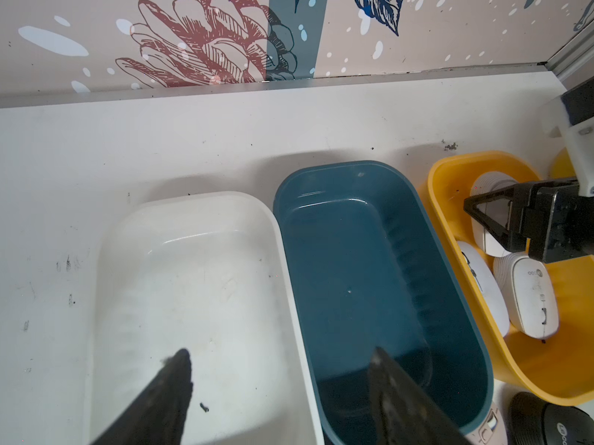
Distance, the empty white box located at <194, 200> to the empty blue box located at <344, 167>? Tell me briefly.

approx 164 mm

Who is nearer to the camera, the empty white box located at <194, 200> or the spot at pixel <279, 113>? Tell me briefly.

The empty white box located at <194, 200> is the nearer one.

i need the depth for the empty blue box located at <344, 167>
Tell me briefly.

285 mm.

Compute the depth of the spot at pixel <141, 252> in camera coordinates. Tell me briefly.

Close to 254 mm.

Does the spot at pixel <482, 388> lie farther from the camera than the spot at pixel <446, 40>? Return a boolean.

false

